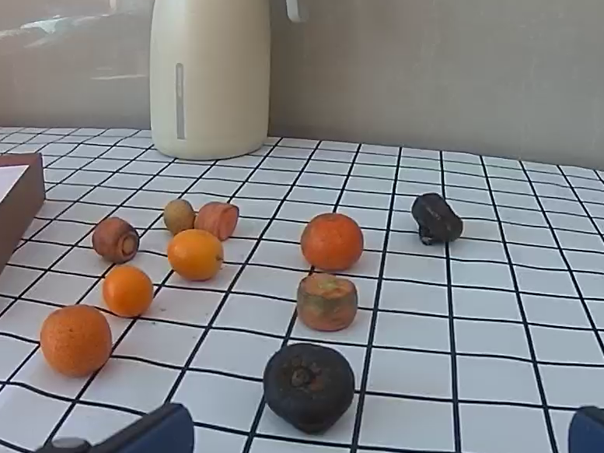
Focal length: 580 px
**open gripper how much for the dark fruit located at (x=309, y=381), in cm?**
4.2 centimetres

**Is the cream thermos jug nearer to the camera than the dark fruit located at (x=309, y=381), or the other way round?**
the dark fruit

